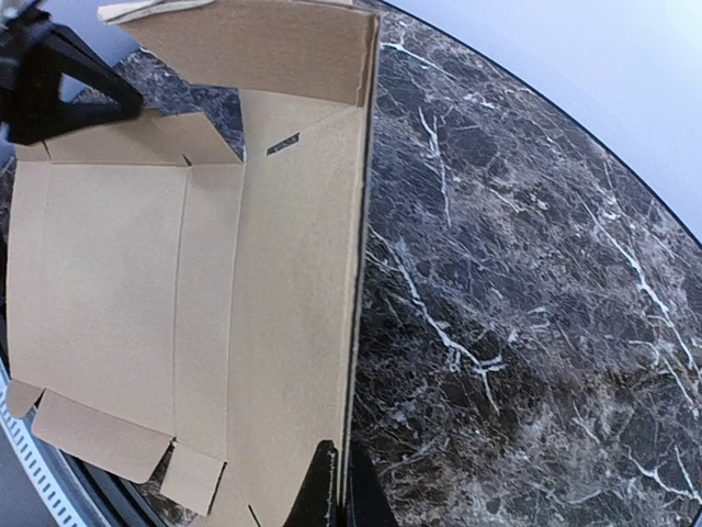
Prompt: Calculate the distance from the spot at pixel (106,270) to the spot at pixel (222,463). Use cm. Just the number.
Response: 20.4

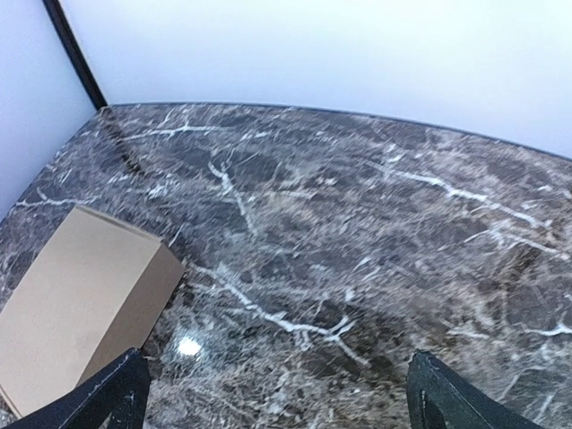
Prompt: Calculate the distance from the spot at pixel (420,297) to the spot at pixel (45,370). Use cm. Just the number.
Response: 40.1

